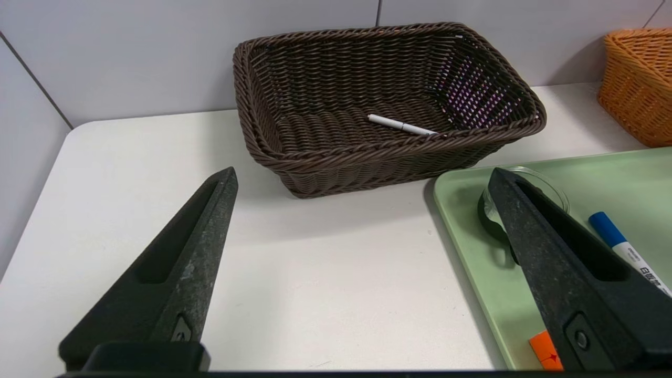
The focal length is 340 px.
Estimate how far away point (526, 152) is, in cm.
43.8
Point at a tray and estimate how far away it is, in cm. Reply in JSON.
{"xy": [472, 252], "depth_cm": 34.2}
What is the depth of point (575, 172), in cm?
41.3
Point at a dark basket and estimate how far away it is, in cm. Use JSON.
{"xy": [262, 132], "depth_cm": 32.4}
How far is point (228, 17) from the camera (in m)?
0.38
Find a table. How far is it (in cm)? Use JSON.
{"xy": [350, 266], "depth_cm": 33.3}
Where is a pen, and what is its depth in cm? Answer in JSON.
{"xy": [401, 125], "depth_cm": 43.8}
